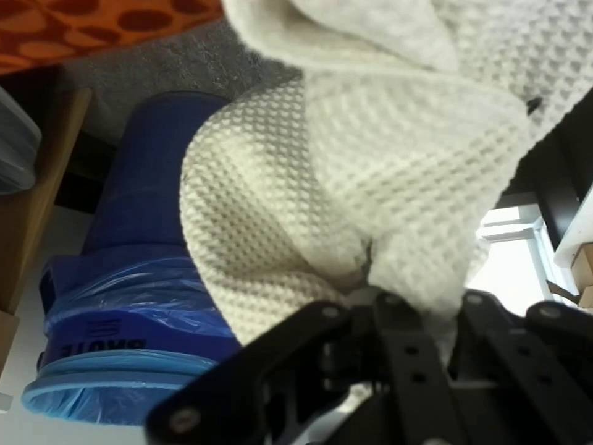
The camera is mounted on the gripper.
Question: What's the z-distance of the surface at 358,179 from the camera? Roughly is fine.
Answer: The surface at 358,179 sits about 0.13 m away.

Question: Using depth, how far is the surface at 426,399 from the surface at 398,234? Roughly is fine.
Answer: About 0.06 m.

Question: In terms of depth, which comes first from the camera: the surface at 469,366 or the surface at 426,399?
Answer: That would be the surface at 426,399.

